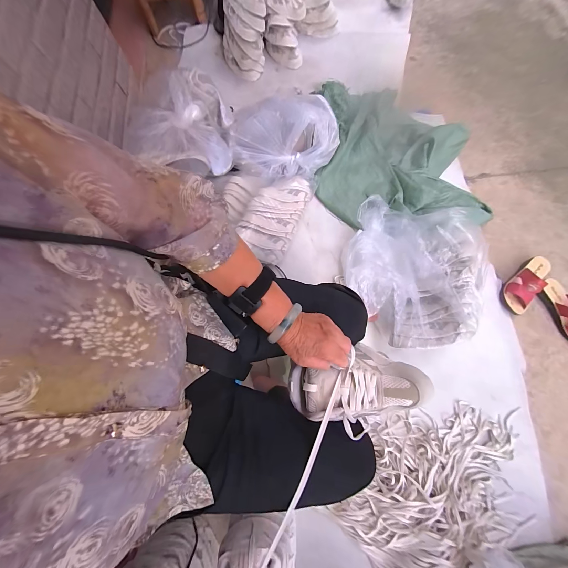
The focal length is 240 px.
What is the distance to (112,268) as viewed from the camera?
169mm

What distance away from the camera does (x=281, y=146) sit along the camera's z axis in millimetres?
755

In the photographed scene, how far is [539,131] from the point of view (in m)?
1.04

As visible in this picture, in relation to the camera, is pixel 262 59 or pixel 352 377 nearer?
pixel 352 377

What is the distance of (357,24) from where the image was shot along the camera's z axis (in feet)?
3.77

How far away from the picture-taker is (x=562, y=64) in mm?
1150

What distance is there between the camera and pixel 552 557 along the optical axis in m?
0.64

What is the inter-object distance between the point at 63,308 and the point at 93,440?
9.2cm

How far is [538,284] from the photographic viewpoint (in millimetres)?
776

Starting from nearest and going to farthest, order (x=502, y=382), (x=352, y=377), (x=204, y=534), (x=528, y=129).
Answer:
(x=352, y=377), (x=204, y=534), (x=502, y=382), (x=528, y=129)

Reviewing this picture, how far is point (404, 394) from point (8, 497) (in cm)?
39.7

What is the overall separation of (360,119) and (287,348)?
100.4cm

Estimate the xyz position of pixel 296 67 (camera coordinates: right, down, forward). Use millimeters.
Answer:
(58, -992, 1111)

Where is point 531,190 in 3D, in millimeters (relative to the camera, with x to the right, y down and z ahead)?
(983, -371, 962)

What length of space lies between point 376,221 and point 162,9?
1482 mm

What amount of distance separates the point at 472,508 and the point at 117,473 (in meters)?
0.91

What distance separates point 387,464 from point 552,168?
1.32 m

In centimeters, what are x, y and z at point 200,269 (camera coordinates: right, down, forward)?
(-9.7, -1.7, 28.0)

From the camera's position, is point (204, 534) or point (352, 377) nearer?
point (352, 377)

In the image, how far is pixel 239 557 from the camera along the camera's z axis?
0.46m

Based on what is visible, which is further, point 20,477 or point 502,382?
point 502,382

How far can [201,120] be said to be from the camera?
0.74 m

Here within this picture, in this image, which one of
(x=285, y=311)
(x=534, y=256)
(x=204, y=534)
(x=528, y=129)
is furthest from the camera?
(x=528, y=129)
